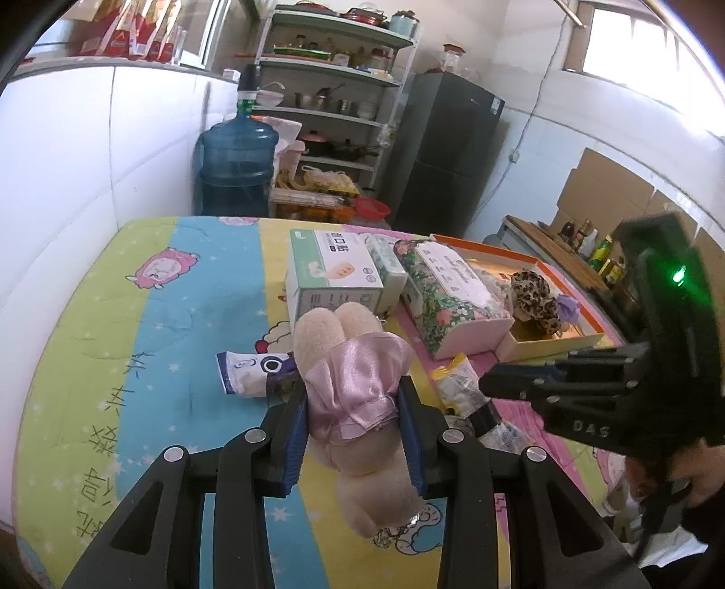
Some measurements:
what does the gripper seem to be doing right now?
it's gripping a soft plush toy over the table.
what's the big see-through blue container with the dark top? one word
jug
Which of these two is further from the camera: the surface at x=423, y=523, the metal shelf rack located at x=335, y=94?
the metal shelf rack located at x=335, y=94
Can you measure the surface at x=423, y=523 to the surface at x=228, y=435? Measure in feet.
0.5 ft
Which of these two is further from the camera: the surface at x=315, y=478, the surface at x=520, y=152?
the surface at x=520, y=152
Estimate the true distance between the dark fridge located at x=447, y=151 and the metal shelf rack located at x=335, y=94. Measure in feet.
3.1 ft
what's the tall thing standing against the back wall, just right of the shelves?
a dark grey fridge
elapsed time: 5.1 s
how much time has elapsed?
5.1 seconds
